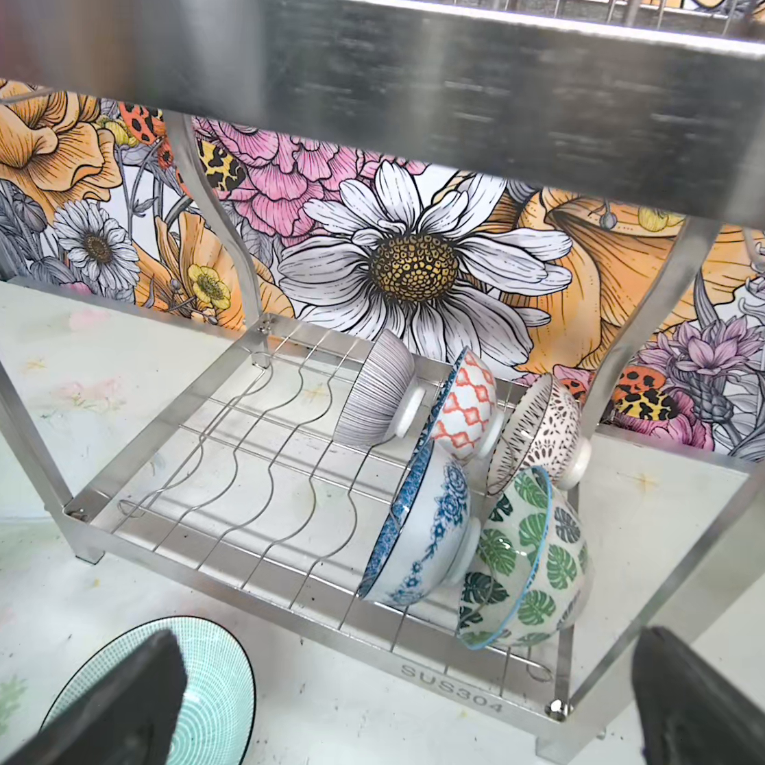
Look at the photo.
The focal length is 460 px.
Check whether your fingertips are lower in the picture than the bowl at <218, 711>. no
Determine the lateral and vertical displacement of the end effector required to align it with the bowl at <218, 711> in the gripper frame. left 120 mm / down 218 mm
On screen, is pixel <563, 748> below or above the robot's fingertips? below
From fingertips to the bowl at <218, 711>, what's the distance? 275 mm
